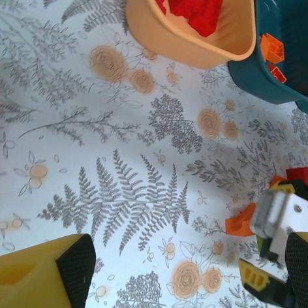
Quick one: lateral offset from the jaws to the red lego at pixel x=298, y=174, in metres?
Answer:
Just about 0.188 metres to the right.
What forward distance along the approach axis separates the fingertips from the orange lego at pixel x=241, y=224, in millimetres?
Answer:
175 millimetres forward.
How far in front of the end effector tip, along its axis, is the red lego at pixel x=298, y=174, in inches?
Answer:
11.7 inches along the approach axis.
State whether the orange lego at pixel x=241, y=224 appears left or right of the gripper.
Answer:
Right, no doubt.
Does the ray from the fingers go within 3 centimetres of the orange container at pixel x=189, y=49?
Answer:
no
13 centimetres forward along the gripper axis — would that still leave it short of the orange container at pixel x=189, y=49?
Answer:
yes
